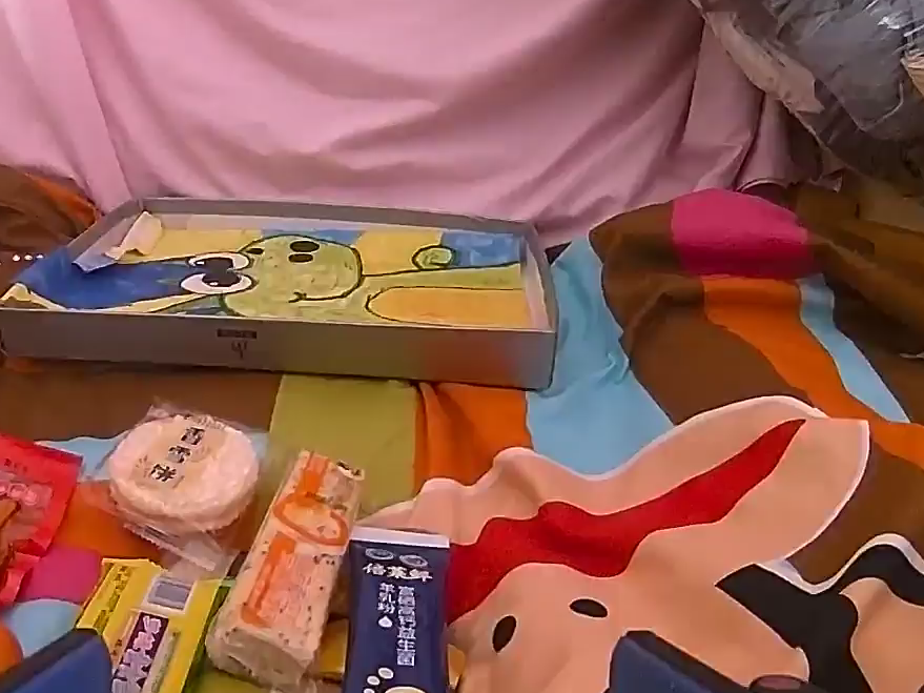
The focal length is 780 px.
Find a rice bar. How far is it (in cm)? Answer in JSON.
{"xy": [296, 592], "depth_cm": 28.4}
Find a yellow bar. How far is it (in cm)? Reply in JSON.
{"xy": [144, 671], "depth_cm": 25.7}
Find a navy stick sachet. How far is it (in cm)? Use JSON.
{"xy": [393, 687], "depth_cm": 25.4}
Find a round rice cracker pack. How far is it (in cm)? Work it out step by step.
Position in the image: (183, 479)
Edges: (104, 471), (258, 479)
Apparent span = sqrt((258 - 104)^2 + (479 - 471)^2) = 154 px
Physical span: about 7.4 cm
Depth = focal length * physical span / apparent span = 780 * 7.4 / 154 = 37.5 cm
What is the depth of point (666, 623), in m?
0.260
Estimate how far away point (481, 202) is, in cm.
63.8
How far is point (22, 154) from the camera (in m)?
0.633
